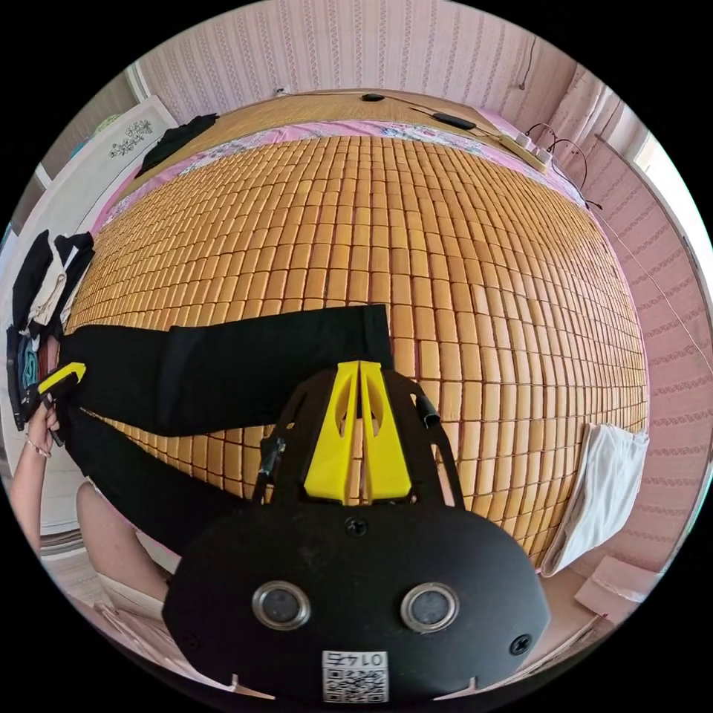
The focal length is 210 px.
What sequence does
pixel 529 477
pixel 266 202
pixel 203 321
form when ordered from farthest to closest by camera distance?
pixel 266 202 > pixel 203 321 > pixel 529 477

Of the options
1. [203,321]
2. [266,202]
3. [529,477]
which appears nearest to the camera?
[529,477]

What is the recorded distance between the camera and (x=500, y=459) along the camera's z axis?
7.12 inches

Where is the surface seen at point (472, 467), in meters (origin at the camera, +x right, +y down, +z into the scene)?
(0.118, 0.106, 0.180)

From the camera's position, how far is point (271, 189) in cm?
26.9

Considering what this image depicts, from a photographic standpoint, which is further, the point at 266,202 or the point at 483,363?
the point at 266,202

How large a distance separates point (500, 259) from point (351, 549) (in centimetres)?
34.0

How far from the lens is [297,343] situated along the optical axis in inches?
7.84

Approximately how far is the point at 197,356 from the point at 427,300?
27.4cm

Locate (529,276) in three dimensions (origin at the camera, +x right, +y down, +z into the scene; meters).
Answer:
(0.253, -0.129, 0.227)

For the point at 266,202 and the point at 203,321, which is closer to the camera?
the point at 203,321

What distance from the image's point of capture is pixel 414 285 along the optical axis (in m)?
0.224

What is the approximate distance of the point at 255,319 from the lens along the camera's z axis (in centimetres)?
21.2

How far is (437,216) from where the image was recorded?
9.89 inches

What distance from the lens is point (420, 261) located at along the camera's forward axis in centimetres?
23.0

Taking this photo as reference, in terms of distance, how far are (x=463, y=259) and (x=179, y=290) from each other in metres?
0.409

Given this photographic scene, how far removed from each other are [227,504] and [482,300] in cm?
37.4

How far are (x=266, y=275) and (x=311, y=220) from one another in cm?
10.4

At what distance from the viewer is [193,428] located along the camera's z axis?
0.187 m

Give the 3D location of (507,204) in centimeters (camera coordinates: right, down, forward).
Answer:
(28.7, -30.6, 26.4)

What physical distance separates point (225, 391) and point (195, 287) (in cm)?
17.1

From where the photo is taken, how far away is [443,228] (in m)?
0.244
